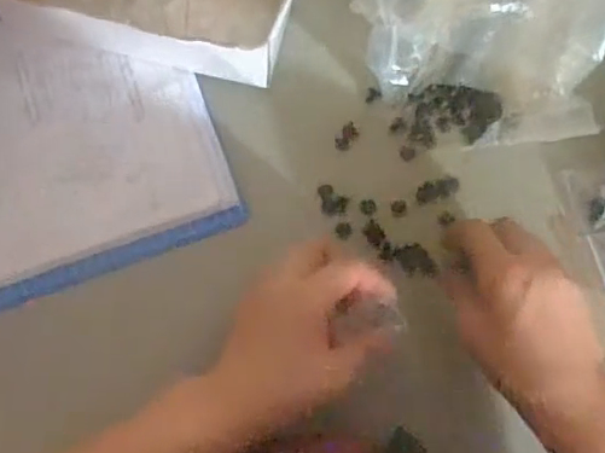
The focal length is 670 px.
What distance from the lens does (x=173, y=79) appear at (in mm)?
519

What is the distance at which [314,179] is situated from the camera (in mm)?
518

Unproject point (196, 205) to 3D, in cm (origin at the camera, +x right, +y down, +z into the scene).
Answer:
(-8.1, -1.6, 50.3)

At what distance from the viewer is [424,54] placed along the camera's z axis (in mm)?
479

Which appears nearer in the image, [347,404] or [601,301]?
[347,404]

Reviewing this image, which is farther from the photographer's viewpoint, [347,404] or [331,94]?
[331,94]

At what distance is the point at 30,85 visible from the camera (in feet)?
1.688

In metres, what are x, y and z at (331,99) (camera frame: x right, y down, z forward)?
(0.022, -0.101, 0.530)

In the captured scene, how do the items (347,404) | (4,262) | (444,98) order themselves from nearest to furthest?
(347,404) < (4,262) < (444,98)

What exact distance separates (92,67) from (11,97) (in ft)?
0.224

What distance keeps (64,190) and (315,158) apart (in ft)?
0.636

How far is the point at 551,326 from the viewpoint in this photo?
41.1cm

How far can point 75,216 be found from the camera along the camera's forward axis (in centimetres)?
49.4

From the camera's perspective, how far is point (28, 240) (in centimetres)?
49.1

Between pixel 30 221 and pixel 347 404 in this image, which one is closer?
pixel 347 404

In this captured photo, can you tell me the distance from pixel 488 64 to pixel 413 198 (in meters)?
0.113

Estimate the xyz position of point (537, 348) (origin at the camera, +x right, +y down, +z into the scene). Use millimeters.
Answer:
(135, 69, 406)

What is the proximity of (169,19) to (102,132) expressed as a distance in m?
0.107

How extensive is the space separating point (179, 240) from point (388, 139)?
0.592 ft

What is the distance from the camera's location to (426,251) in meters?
0.508

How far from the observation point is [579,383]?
15.70 inches

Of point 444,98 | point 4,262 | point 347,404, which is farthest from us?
point 444,98

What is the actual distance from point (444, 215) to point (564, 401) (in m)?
0.165
